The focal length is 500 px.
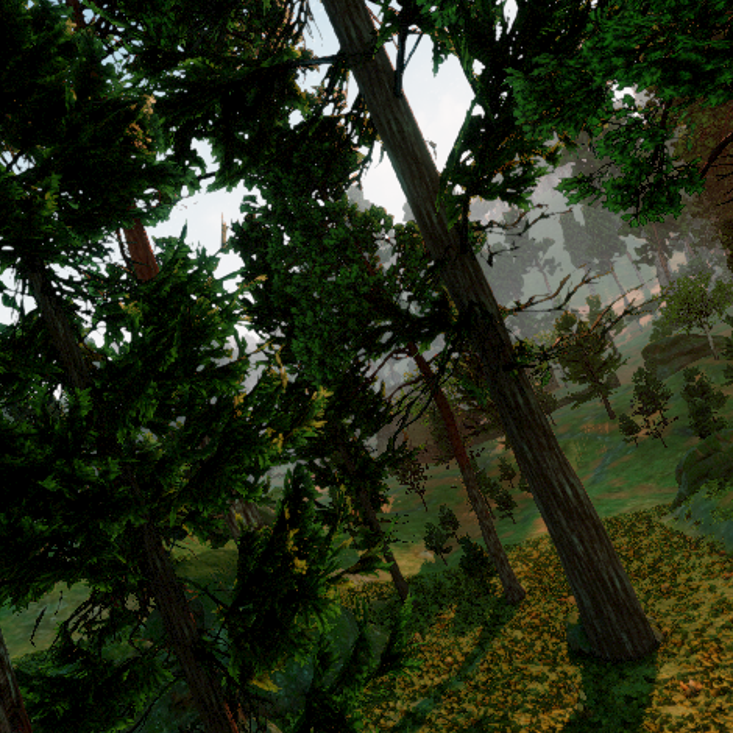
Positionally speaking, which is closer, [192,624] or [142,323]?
[142,323]

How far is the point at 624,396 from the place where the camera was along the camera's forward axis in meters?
66.1

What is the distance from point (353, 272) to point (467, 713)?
15204 millimetres

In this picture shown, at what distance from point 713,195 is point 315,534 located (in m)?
81.9

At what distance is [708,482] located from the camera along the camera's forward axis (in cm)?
2628

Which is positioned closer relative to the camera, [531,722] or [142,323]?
[142,323]

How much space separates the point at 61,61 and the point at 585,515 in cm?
1748

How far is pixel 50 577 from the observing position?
4.19 metres

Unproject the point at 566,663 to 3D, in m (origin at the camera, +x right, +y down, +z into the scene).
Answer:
(6.89, 10.28, 17.31)

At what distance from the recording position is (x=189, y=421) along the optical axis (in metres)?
5.76

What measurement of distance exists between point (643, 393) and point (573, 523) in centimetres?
3459

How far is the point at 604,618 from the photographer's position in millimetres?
16494

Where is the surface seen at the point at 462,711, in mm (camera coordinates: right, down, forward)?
(2945, 10718, 15380)

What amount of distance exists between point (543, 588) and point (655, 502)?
15.5 meters

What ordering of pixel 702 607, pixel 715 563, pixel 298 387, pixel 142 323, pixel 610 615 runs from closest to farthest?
1. pixel 142 323
2. pixel 610 615
3. pixel 702 607
4. pixel 715 563
5. pixel 298 387

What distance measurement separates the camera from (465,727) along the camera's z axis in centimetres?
1436

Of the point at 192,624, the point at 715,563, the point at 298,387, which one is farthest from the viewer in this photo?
the point at 298,387

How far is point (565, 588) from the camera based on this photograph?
936 inches

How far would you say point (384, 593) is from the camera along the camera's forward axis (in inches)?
1265

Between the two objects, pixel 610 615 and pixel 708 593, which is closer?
pixel 610 615

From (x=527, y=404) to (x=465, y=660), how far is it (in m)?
11.6

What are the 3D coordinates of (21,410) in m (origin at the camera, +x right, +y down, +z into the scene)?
(-39.17, 5.06, 55.00)

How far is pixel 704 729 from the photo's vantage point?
12.0 m
